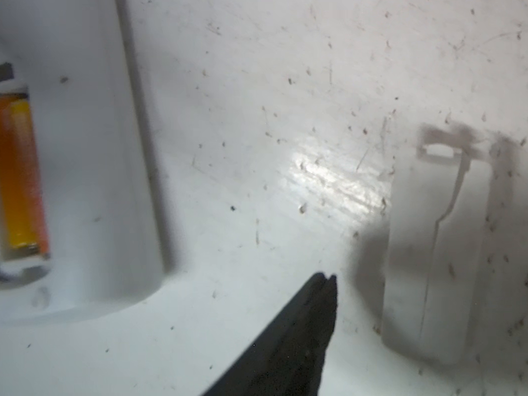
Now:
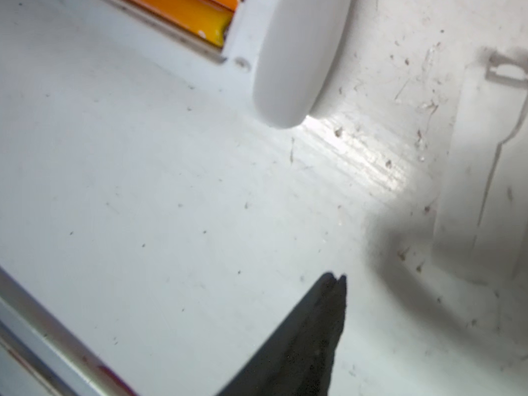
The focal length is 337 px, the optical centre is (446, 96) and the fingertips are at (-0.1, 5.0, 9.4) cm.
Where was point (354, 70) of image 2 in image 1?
[313, 145]
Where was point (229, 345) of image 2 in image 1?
out of view
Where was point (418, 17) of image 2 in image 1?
[372, 87]
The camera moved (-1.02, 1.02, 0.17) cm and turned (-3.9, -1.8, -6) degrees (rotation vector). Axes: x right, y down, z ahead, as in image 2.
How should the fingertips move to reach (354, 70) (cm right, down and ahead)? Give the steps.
Match in image 1: (313, 145)
Lens distortion: small, but non-square pixels can throw off triangulation
Depth by eye ≈ 10.5 cm
Right of the camera = (x - centre x) * depth / focal length = (354 - 446) * 10.5 / 337 = -2.9 cm
Down from the camera = (y - centre y) * depth / focal length = (70 - 96) * 10.5 / 337 = -0.8 cm
Offset = (right, down, depth) - fingertips = (-2.9, -0.8, 10.5) - (-0.1, 5.0, 9.4) = (-2.8, -5.8, 1.1) cm
Between the fingers? no
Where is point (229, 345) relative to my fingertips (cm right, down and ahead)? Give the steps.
Match in image 1: out of view, so can't triangulate
Depth by eye ≈ 12.1 cm
Right of the camera ≈ -7.8 cm
Down from the camera ≈ 8.4 cm
Offset = (right, down, depth) - fingertips = (-7.8, 8.4, 12.1) - (-0.1, 5.0, 9.4) = (-7.7, 3.4, 2.7) cm
Between the fingers? no
